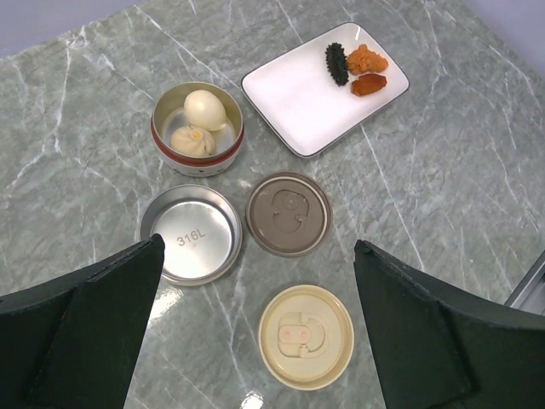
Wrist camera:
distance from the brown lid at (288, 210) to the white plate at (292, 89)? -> Approx. 19.1 centimetres
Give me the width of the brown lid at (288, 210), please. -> Approx. 11.3 centimetres
